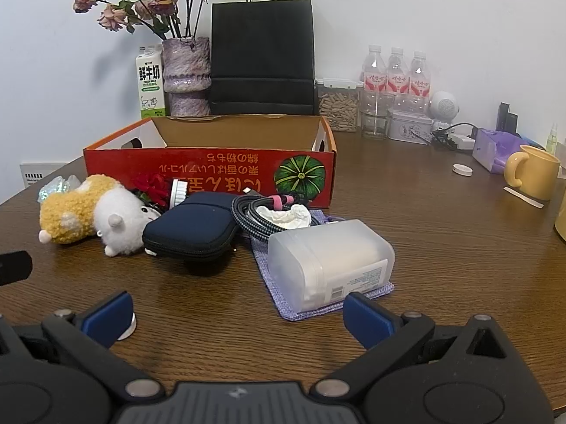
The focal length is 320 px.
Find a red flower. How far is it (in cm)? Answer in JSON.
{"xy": [152, 184], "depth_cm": 35.6}
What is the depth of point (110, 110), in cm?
100.3
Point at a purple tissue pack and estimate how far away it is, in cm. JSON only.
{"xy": [492, 149], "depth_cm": 49.5}
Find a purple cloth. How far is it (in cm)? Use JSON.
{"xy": [278, 297], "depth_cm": 24.6}
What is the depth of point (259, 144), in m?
0.590
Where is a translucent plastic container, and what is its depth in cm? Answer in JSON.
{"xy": [329, 262], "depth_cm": 22.0}
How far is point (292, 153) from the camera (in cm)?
35.8
